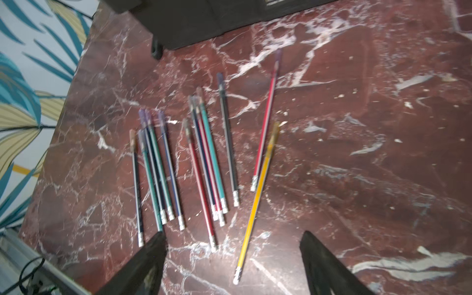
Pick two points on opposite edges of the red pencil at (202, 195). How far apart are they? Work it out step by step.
Actual size ≈ 19.6 cm
Edges: (185, 119), (215, 251)
Apparent size = √((215 - 185)² + (251 - 119)²) = 135 px
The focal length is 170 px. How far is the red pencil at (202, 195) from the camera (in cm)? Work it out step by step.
Depth = focal length × actual size / apparent size = 170 × 19.6 / 135 = 24.7 cm
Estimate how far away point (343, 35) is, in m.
0.227
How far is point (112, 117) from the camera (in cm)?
37.7
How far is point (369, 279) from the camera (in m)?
0.166
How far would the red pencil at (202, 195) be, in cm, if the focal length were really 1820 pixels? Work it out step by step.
Depth = focal length × actual size / apparent size = 1820 × 19.6 / 135 = 264.2 cm
